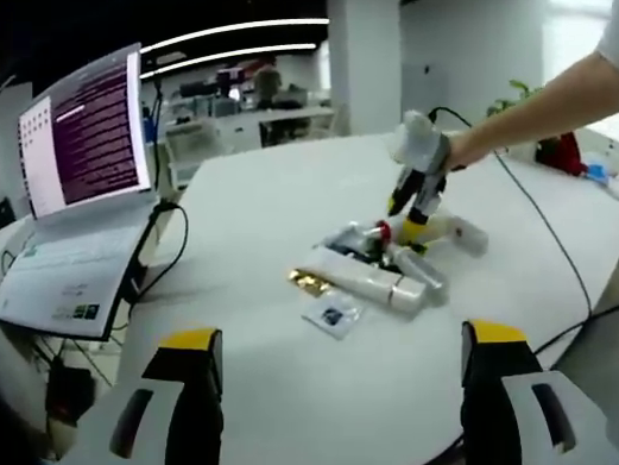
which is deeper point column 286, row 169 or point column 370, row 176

Point column 286, row 169

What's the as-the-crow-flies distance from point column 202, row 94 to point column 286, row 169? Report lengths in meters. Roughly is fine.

About 5.2 m

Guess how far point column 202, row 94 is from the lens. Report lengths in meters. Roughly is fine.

About 4.6 m

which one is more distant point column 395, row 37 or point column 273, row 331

Point column 395, row 37

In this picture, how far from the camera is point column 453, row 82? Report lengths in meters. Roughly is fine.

About 2.5 m

